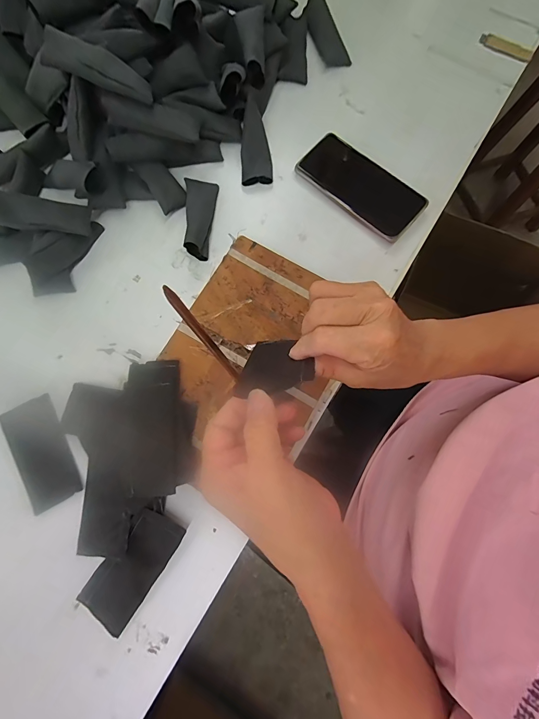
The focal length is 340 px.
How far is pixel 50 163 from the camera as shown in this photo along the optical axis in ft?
1.452

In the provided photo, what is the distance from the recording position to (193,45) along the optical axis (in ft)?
1.261

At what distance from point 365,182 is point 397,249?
0.314ft

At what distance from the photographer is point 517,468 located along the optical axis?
0.755 ft

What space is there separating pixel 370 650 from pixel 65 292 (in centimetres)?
44.7

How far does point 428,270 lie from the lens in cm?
106.0

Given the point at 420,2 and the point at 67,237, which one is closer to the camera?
the point at 67,237

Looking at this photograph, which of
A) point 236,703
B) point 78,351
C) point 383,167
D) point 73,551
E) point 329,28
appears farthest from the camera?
point 236,703

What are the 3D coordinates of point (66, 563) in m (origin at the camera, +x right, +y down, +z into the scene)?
(-0.209, 0.210, 0.346)

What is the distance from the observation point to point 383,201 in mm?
424

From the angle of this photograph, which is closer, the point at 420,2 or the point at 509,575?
the point at 509,575

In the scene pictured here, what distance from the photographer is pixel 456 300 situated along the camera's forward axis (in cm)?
112.3

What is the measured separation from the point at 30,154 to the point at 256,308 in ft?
1.113

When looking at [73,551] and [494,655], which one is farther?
[73,551]

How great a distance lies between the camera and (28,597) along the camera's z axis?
34.6 centimetres

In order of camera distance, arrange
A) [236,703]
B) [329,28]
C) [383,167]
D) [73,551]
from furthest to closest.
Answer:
[236,703], [329,28], [383,167], [73,551]

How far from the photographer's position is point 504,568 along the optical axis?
0.676ft

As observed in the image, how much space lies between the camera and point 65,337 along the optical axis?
0.398 metres

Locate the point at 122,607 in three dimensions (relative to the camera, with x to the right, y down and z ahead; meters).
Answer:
(-0.145, 0.243, 0.330)

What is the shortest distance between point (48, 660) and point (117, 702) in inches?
3.06

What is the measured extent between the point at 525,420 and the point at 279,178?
1.273 ft

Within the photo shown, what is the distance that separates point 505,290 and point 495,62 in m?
0.613

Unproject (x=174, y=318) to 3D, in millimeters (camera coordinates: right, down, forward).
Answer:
(-113, -48, 398)
